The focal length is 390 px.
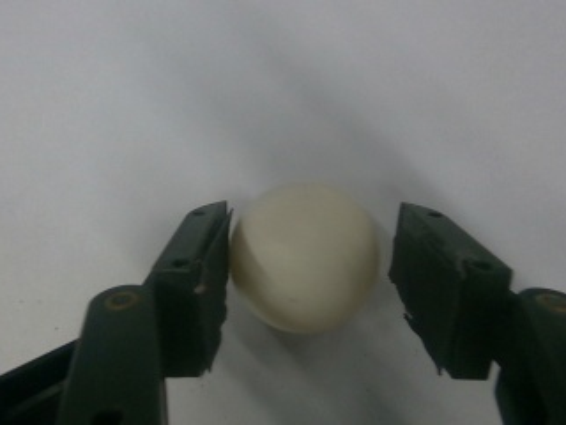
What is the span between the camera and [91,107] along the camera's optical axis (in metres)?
0.129

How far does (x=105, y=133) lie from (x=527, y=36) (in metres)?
0.161

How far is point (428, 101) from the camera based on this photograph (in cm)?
14.0

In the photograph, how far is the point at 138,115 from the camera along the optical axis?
0.425 ft

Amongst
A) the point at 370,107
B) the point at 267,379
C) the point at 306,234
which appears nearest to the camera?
the point at 306,234

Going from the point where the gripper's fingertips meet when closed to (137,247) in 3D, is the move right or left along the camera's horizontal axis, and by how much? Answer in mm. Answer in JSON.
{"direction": "left", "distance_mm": 53}

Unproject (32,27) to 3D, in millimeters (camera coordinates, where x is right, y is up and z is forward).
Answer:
(-88, 65, 132)

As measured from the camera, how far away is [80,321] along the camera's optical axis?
0.380 ft

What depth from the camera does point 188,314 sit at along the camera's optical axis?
2.67 inches

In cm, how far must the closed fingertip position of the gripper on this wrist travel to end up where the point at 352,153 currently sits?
3.9

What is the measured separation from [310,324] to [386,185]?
0.068m

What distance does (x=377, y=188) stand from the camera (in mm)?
132

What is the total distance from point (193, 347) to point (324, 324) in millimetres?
28

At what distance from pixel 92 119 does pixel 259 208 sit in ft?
0.261

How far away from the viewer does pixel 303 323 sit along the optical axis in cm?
8.1

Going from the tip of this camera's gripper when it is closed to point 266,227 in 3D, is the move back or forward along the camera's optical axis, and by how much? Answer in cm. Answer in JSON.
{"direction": "back", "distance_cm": 3.3}

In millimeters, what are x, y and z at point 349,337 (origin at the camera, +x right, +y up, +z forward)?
(21, -40, 122)

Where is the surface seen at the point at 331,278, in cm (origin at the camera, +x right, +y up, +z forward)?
(1.0, -1.3, 7.6)

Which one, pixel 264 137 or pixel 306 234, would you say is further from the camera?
pixel 264 137

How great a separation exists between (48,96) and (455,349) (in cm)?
14.1

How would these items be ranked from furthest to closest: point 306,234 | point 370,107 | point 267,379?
1. point 370,107
2. point 267,379
3. point 306,234

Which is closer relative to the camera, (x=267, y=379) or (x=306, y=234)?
(x=306, y=234)

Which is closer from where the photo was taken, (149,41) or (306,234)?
(306,234)

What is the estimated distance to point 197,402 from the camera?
115mm

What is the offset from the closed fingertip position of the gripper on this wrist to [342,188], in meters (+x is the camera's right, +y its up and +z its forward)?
(0.014, 0.015, 0.019)

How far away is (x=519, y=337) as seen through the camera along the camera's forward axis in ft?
0.205

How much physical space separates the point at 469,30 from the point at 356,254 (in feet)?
0.387
